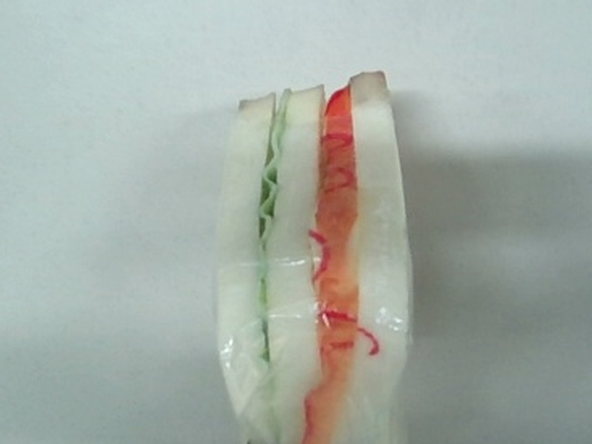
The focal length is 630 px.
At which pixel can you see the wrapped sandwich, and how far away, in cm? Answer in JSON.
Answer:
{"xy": [315, 284], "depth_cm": 13.9}

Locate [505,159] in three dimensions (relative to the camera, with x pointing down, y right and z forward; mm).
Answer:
(-23, 77, 224)

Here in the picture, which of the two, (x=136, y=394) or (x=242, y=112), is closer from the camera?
(x=242, y=112)

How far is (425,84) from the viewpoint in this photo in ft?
0.724

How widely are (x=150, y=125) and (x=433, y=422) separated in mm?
163

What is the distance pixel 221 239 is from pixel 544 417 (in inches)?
6.85

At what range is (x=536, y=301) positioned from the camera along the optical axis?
237 millimetres

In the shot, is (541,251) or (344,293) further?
(541,251)

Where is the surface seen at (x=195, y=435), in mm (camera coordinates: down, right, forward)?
(91, -42, 267)

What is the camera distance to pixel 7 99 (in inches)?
9.33

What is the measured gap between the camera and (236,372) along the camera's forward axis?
5.23 inches

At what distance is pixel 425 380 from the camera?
0.822 ft

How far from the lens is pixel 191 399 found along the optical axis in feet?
0.863

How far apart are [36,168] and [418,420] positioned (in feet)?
0.590

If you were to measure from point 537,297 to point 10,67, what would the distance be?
21.2 centimetres

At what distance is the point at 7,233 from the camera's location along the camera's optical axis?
0.251 metres

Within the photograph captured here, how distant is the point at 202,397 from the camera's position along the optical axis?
262 mm
